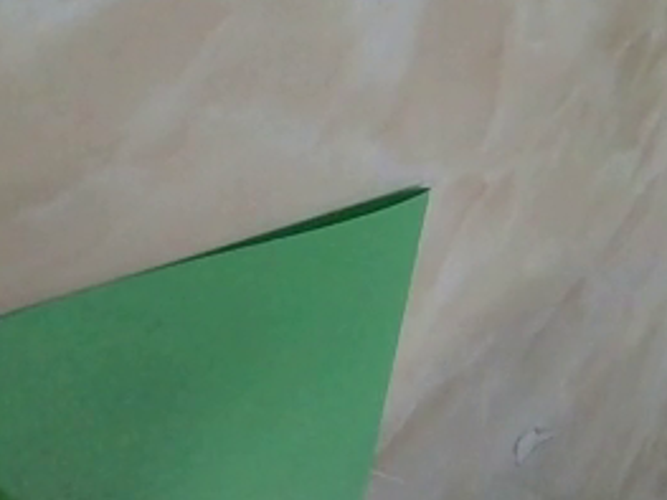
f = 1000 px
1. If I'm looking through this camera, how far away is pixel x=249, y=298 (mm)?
About 96 mm
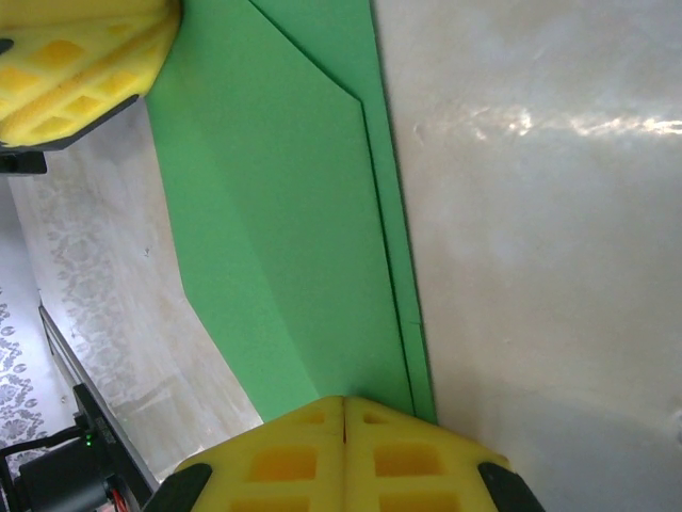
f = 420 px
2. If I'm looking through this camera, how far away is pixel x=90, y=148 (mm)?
About 200 mm
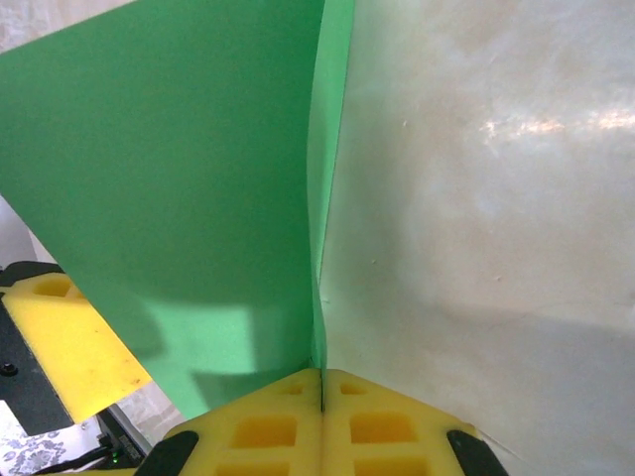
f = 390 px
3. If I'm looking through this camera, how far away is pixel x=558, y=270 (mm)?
About 65 mm
